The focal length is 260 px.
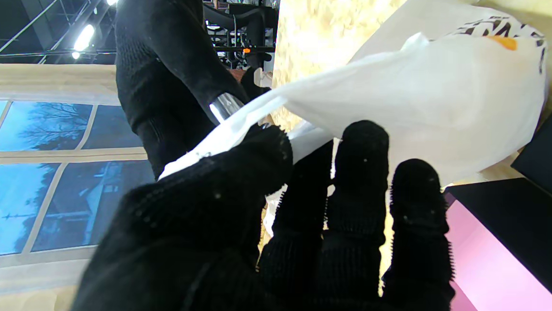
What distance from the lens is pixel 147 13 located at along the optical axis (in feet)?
0.496

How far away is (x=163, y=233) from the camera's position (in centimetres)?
5.8

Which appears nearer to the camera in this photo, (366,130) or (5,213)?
(366,130)

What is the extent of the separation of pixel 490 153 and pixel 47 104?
1.058 m

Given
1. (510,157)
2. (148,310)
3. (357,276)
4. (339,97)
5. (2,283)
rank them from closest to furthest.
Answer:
1. (148,310)
2. (357,276)
3. (339,97)
4. (510,157)
5. (2,283)

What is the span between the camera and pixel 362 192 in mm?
108

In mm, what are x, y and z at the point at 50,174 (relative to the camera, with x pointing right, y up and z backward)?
(-506, -43, -565)

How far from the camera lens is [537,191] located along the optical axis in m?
0.184

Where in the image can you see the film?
(300,96)

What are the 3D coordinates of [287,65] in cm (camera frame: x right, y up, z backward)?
(3.0, 24.7, -73.0)

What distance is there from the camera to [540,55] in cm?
15.7

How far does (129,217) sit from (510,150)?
221mm

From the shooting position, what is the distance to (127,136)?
72.3cm

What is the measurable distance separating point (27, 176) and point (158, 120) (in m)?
0.612

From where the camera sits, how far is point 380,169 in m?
0.109

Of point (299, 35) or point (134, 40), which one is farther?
point (299, 35)

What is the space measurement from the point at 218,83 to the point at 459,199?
168 mm

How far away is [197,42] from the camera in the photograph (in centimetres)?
15.2
